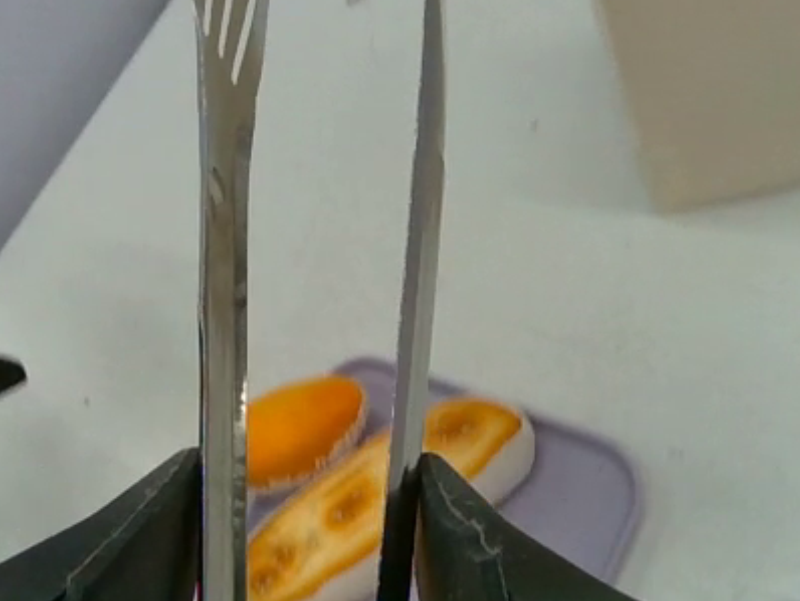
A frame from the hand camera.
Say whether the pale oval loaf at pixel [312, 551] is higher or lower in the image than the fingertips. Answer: lower
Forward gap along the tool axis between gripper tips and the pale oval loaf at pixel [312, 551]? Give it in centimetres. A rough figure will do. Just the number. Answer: 12
